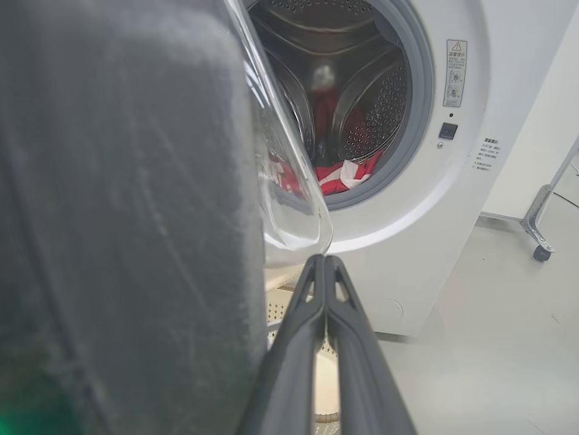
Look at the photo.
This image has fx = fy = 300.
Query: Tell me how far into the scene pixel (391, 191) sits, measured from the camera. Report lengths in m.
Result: about 0.43 m
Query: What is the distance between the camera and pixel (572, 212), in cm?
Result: about 125 cm
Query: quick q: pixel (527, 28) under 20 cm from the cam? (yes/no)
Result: no
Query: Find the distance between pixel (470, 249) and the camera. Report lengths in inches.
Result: about 36 in
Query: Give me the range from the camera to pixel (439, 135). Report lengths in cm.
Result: about 37 cm
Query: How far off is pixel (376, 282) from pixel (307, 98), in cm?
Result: about 40 cm
